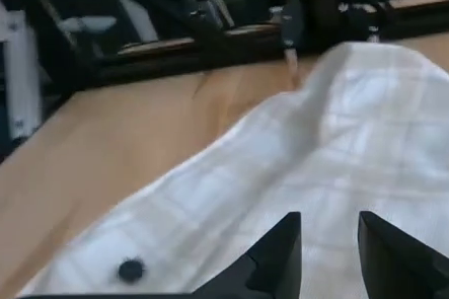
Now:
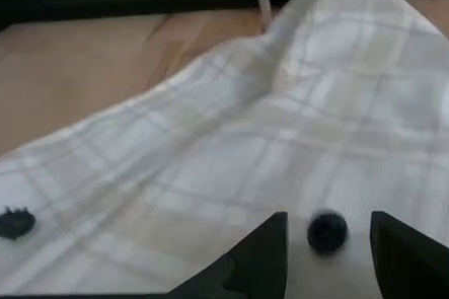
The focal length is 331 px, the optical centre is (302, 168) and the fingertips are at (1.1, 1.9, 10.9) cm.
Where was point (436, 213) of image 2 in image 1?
out of view
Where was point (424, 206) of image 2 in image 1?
out of view
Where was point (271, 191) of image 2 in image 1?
[337, 232]
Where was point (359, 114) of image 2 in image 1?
[396, 159]
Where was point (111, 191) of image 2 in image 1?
[201, 239]
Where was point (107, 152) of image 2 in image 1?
[187, 204]
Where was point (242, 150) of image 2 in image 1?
[306, 198]
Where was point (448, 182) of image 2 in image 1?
out of view
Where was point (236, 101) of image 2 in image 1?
[286, 152]
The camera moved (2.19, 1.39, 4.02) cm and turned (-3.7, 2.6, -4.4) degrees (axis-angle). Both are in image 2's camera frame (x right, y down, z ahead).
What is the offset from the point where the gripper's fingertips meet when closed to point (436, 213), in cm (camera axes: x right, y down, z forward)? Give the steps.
Same point in image 1: out of view, so can't triangulate
Depth by eye: about 12.2 cm
Right of the camera = (x - centre x) * depth / focal length = (436 - 302) * 12.2 / 331 = 4.9 cm
Down from the camera = (y - centre y) * depth / focal length = (213 - 168) * 12.2 / 331 = 1.7 cm
From the fingertips = (right, down, depth) - fingertips = (4.9, 1.7, 12.2) - (1.1, 1.9, 10.9) = (3.8, -0.2, 1.3) cm
Between the fingers? maybe
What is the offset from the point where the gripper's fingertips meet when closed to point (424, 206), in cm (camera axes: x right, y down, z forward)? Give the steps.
Same point in image 1: out of view, so can't triangulate
Depth by eye: about 12.5 cm
Right of the camera = (x - centre x) * depth / focal length = (424 - 302) * 12.5 / 331 = 4.6 cm
Down from the camera = (y - centre y) * depth / focal length = (206 - 168) * 12.5 / 331 = 1.4 cm
From the fingertips = (right, down, depth) - fingertips = (4.6, 1.4, 12.5) - (1.1, 1.9, 10.9) = (3.5, -0.5, 1.6) cm
Between the fingers? no
